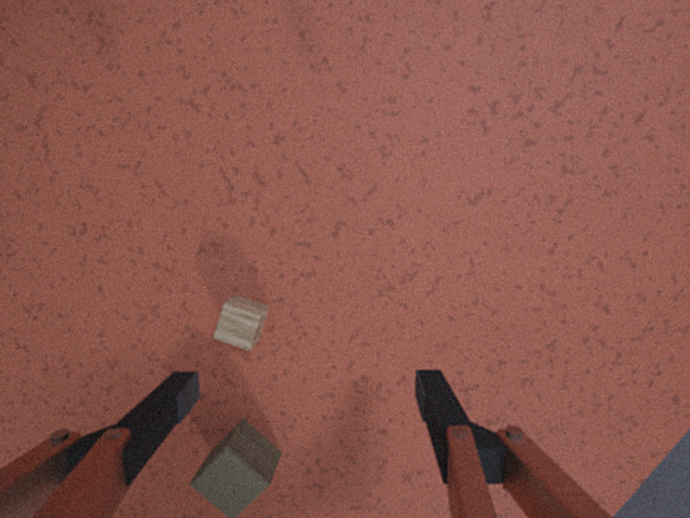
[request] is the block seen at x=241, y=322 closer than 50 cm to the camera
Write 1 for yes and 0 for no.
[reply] 1
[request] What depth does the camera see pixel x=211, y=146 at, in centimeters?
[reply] 23.5 cm.
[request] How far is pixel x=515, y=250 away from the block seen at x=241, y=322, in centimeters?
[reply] 15.1 cm.
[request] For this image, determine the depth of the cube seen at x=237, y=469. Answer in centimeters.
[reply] 22.7 cm.
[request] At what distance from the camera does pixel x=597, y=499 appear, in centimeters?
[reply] 24.8 cm.
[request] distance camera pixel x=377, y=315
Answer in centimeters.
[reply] 24.1 cm.
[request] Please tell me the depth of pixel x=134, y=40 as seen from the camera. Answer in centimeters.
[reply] 23.0 cm.
